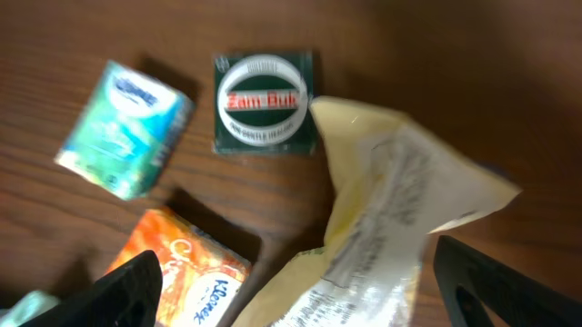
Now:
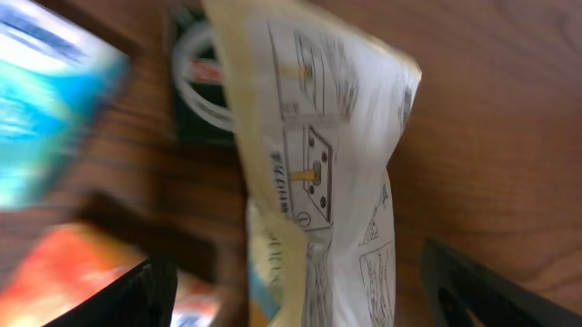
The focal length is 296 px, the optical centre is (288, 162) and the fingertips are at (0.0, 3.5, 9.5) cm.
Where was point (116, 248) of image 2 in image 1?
[181, 226]
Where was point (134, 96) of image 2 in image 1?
[197, 121]
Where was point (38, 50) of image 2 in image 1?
[137, 103]
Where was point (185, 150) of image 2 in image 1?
[233, 160]
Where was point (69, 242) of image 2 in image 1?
[154, 220]
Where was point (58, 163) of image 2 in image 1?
[151, 171]
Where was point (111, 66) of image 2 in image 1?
[180, 106]
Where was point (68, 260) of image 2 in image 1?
[153, 231]
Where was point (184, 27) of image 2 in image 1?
[224, 72]
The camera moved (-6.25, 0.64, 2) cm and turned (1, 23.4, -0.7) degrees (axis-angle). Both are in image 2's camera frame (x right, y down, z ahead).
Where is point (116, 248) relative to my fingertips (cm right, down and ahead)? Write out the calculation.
Same point in image 1: (181, 226)
Lens distortion: small
Corrected for the turn = (181, 226) rotated by (-1, -23.4, 0.7) degrees = (7, 249)
Shift in x = 7 - 116 = -109 px
Pixels from centre = 7 - 288 = -281 px
Depth = (focal length * move right - pixels from centre * move ahead) / shift = (296 * (-6.25) - (-281) * 2) / (-109) = (-1850 - (-562)) / (-109) = -1288 / (-109) = 11.8 cm
Right of the camera = (x - centre x) * depth / focal length = (116 - 288) * 11.8 / 296 = -6.9 cm
Down from the camera = (y - centre y) * depth / focal length = (248 - 162) * 11.8 / 296 = 3.4 cm
From the fingertips = (right, down, depth) - fingertips = (-6.9, 3.4, 11.8) - (0.0, 3.5, 9.5) = (-6.9, -0.1, 2.3) cm
Between the fingers? no
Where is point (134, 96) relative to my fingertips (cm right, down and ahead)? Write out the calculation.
Same point in image 1: (197, 121)
Lens distortion: small
Corrected for the turn = (197, 121) rotated by (-1, -23.4, 0.7) degrees = (37, 114)
Shift in x = 37 - 134 = -97 px
Pixels from centre = 37 - 288 = -251 px
Depth = (focal length * move right - pixels from centre * move ahead) / shift = (296 * (-6.25) - (-251) * 2) / (-97) = (-1850 - (-502)) / (-97) = -1348 / (-97) = 13.9 cm
Right of the camera = (x - centre x) * depth / focal length = (134 - 288) * 13.9 / 296 = -7.2 cm
Down from the camera = (y - centre y) * depth / focal length = (96 - 162) * 13.9 / 296 = -3.1 cm
From the fingertips = (right, down, depth) - fingertips = (-7.2, -3.1, 13.9) - (0.0, 3.5, 9.5) = (-7.2, -6.6, 4.4) cm
Between the fingers? no
